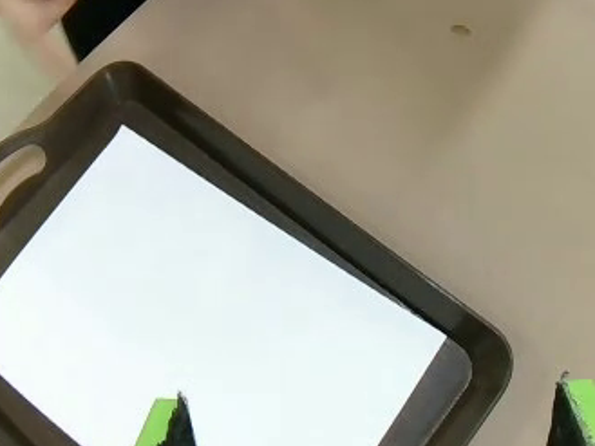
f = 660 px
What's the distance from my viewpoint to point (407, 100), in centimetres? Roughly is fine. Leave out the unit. 52
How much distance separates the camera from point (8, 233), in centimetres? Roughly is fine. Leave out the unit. 49
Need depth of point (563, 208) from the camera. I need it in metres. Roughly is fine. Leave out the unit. 0.49
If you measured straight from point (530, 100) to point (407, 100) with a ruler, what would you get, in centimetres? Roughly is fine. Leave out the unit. 11
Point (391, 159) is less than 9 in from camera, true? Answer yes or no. No
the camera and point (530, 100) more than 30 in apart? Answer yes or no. No
